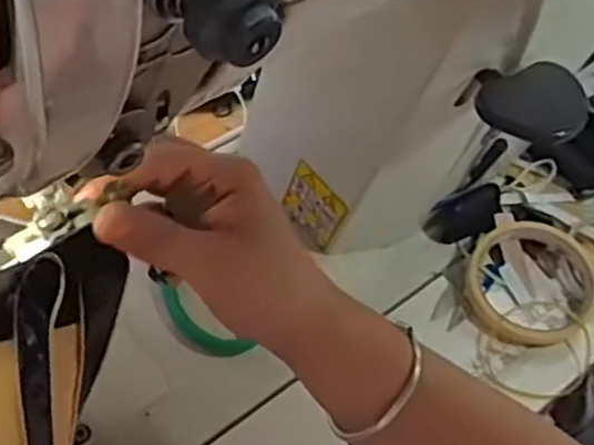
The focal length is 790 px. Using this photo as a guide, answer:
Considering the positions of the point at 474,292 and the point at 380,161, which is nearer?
the point at 380,161

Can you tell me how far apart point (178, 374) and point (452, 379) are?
0.600 ft

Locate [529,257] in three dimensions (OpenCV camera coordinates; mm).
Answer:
(168, 26, 608)

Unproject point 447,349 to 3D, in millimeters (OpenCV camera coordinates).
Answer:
(102, 87, 559)

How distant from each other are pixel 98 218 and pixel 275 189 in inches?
11.31

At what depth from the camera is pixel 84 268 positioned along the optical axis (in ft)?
1.096

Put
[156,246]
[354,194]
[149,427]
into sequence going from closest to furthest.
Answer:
1. [156,246]
2. [149,427]
3. [354,194]

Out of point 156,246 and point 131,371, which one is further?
point 131,371

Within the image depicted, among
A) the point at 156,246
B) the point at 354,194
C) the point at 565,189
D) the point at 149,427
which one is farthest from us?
the point at 565,189

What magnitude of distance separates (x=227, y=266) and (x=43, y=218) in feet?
0.263

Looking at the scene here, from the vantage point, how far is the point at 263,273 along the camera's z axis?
13.57 inches

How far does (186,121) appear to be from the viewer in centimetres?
61.9

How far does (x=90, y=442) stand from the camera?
0.468m

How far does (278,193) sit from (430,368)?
227 millimetres

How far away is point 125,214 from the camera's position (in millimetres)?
317

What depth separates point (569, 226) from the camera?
2.053 feet

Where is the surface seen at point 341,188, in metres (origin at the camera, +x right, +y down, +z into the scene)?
(0.029, -0.022, 0.534)

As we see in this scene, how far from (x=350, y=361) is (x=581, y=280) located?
28.4 centimetres

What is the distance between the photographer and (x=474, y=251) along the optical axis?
60.5 cm

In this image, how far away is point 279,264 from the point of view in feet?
1.144

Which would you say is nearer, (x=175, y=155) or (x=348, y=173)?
(x=175, y=155)

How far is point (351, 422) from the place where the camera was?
0.389 metres

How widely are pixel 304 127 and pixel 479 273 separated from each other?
0.569 feet
